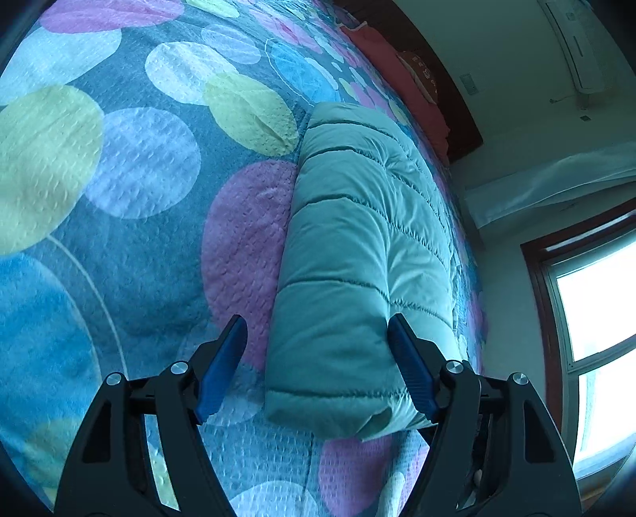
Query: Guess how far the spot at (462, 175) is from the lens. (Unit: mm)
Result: Looks like 1541 millimetres.
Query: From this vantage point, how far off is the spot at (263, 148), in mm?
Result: It's 174 millimetres away.
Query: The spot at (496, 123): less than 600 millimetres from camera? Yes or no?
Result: no
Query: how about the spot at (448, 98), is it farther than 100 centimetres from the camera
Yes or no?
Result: yes
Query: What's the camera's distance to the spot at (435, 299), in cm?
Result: It's roughly 14.0 centimetres from the lens.
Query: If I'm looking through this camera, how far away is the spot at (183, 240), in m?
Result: Close to 0.113 metres.
